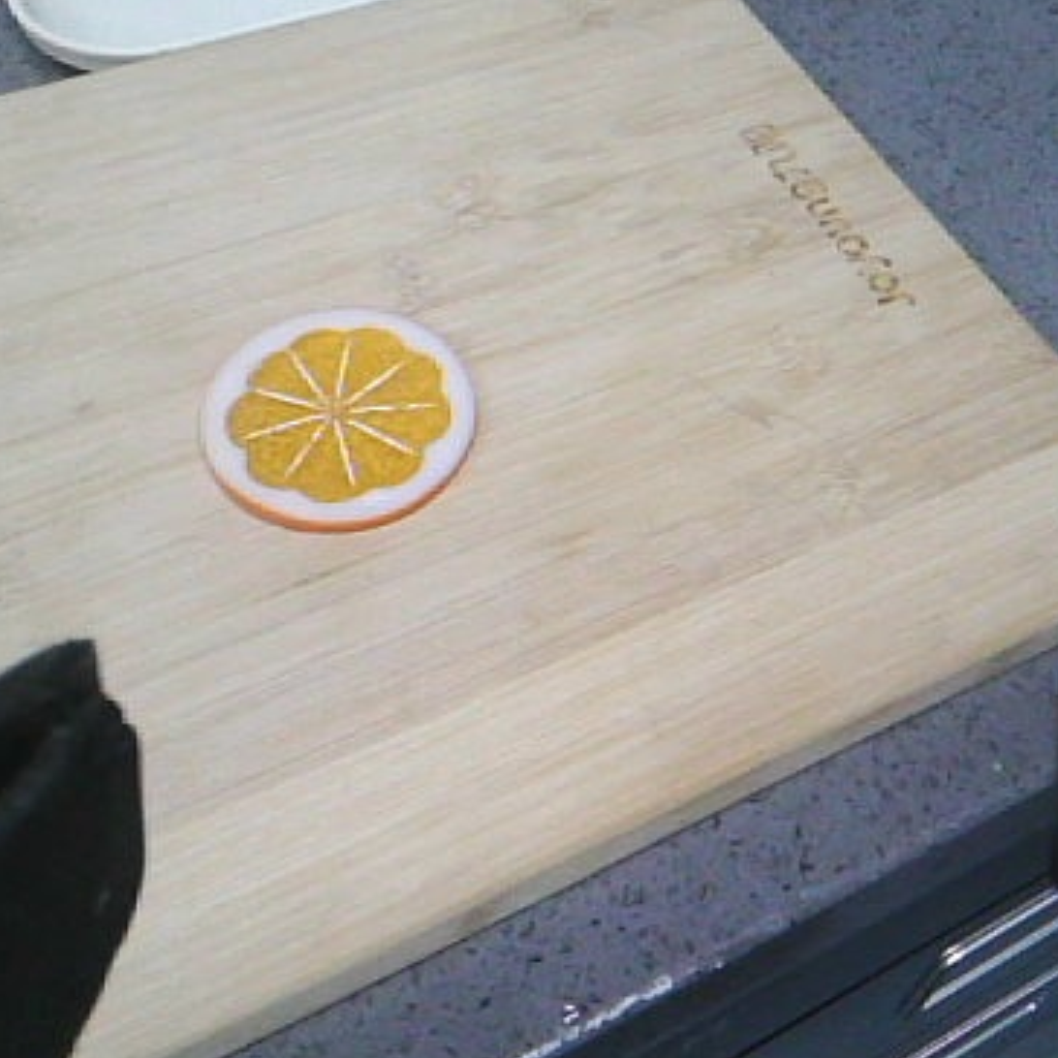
Q: How wide does the thin orange slice measure?
A: around 2.2 inches
